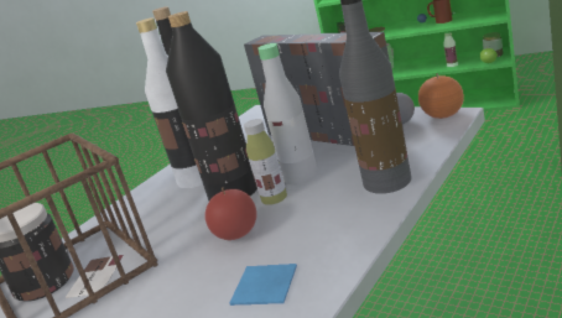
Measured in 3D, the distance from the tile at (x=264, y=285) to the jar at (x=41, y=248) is 32.1 cm.
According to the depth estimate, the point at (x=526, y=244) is 159.6 cm from the camera.
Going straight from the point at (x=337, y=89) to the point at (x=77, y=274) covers 50.3 cm.
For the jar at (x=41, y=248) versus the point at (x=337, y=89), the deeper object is the point at (x=337, y=89).
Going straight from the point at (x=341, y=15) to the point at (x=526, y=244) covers 148.9 cm.
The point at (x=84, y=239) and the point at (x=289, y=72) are 44.9 cm apart.
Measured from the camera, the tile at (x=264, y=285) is 72.0 cm away.
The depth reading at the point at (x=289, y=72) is 104.0 cm.
